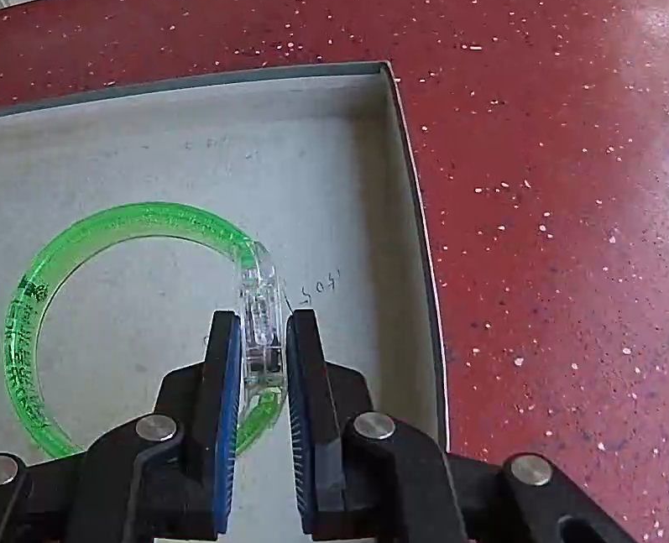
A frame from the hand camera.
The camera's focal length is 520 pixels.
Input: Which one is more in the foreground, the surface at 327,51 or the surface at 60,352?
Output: surface at 60,352
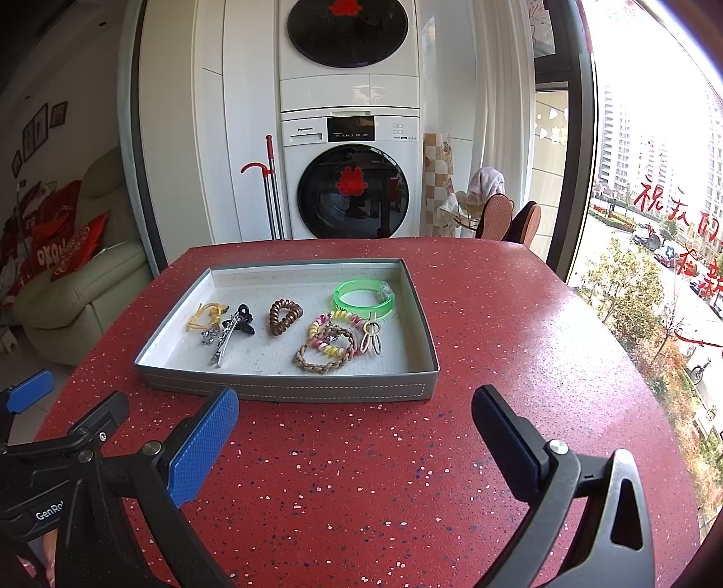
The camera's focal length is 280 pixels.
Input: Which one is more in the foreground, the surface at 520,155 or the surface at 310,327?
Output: surface at 310,327
